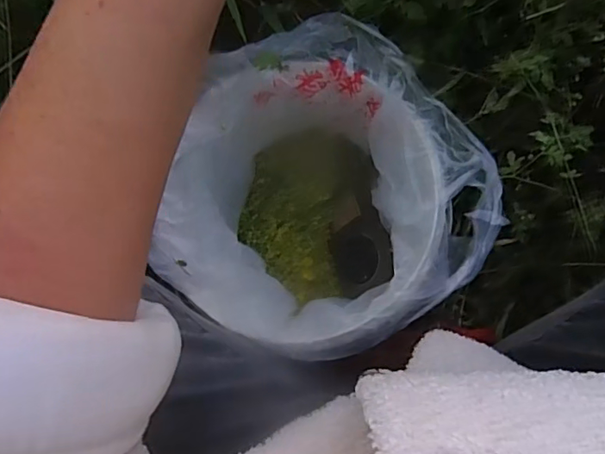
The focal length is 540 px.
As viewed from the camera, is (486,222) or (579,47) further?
(579,47)

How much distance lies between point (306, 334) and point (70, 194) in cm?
26.8

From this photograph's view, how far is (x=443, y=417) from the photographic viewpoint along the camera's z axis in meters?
0.163

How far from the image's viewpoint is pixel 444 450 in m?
0.152

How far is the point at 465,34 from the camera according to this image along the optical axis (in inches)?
19.87

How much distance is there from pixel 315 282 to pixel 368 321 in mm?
198

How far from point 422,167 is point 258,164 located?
9.68 inches

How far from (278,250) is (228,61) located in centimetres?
25.9

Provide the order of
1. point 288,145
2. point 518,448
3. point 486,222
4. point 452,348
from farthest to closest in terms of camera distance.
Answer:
point 288,145 > point 486,222 > point 452,348 > point 518,448

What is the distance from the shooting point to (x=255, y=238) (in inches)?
23.75

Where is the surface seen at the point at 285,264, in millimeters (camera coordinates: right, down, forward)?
(-18, 43, 605)

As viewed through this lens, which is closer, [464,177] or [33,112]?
[33,112]

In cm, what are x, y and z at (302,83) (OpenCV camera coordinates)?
(0.0, -11.4, 43.0)

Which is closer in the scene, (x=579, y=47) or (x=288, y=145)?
(x=579, y=47)

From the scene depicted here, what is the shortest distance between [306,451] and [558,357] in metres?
0.237

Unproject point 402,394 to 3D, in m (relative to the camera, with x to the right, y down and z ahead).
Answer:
(0.033, 0.054, 0.175)

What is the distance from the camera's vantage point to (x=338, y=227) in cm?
59.6

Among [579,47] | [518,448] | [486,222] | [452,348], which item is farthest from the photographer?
[579,47]

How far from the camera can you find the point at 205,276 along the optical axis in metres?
0.401

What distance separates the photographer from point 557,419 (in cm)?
15.8

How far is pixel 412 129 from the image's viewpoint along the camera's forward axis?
0.408 meters

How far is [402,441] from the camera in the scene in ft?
0.511

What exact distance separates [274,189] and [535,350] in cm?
32.3
